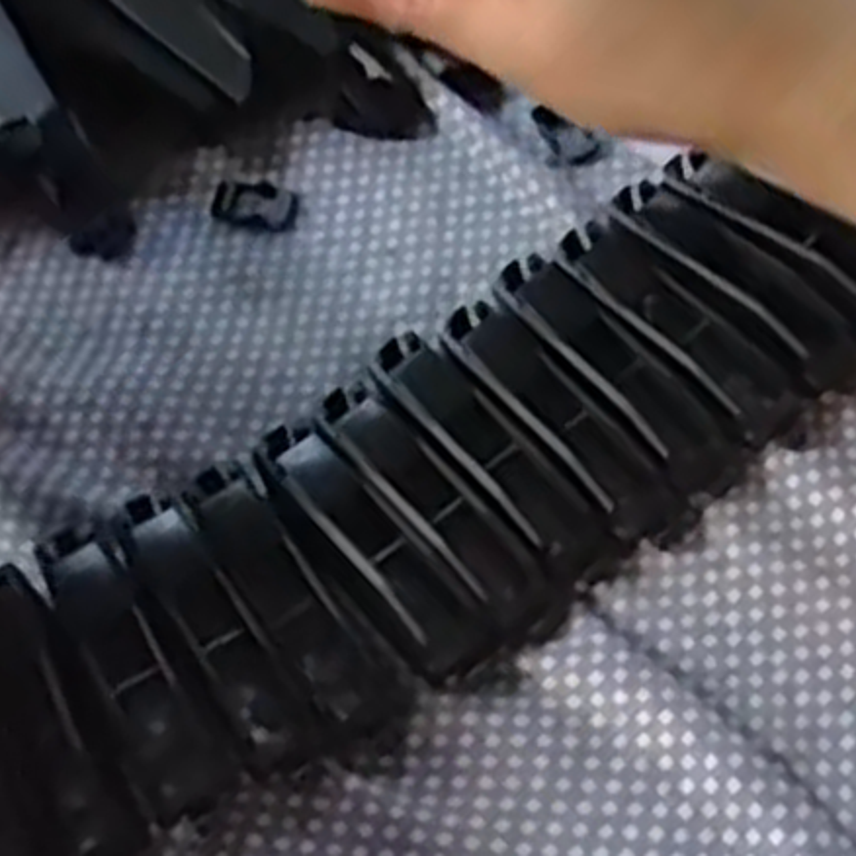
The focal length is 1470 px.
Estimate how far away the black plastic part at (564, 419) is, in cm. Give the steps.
Opposite edges: (463, 308), (665, 529)
Actual span ≈ 7.1 cm
Span in pixels = √((665 - 463)² + (529 - 308)²) = 299 px
Distance = focal length × actual span / span in pixels = 1470 × 7.1 / 299 = 34.9 cm
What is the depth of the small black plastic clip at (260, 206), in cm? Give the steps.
Opposite edges: (213, 196), (298, 213)
Actual span ≈ 2.3 cm
Span in pixels = √((298 - 213)² + (213 - 196)²) = 87 px
Distance = focal length × actual span / span in pixels = 1470 × 2.3 / 87 = 38.9 cm
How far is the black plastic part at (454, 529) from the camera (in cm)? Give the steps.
Opposite edges: (352, 406), (538, 616)
Actual span ≈ 6.5 cm
Span in pixels = √((538 - 352)² + (616 - 406)²) = 281 px
Distance = focal length × actual span / span in pixels = 1470 × 6.5 / 281 = 34.0 cm
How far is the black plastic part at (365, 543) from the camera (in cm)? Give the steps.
Opposite edges: (279, 454), (470, 666)
Actual span ≈ 6.5 cm
Span in pixels = √((470 - 279)² + (666 - 454)²) = 285 px
Distance = focal length × actual span / span in pixels = 1470 × 6.5 / 285 = 33.5 cm
